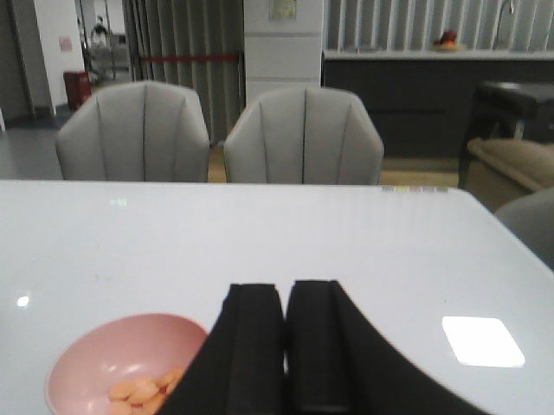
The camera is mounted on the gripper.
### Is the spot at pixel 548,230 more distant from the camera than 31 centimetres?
yep

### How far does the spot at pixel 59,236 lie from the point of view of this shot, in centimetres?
70.8

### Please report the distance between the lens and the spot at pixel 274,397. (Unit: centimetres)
7.7

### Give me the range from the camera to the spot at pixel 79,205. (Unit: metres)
0.831

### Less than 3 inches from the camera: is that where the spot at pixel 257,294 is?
nope

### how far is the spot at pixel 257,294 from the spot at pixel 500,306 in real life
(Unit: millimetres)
510

